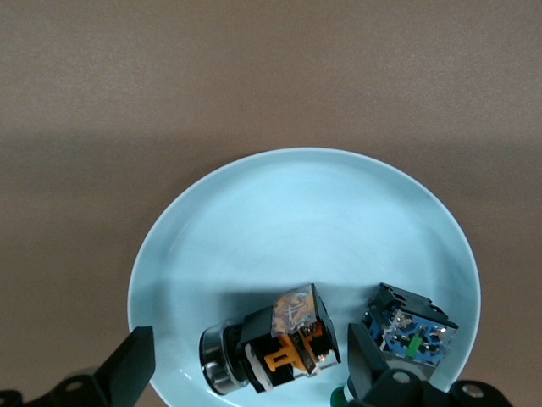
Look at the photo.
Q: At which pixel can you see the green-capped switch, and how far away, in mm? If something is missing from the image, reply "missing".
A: (406, 326), 163mm
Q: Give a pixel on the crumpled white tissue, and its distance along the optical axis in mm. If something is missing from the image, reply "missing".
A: missing
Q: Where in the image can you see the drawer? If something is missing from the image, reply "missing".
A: missing
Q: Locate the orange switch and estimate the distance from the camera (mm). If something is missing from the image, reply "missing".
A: (275, 343), 157mm
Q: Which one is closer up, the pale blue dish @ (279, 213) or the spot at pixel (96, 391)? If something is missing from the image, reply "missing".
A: spot at pixel (96, 391)
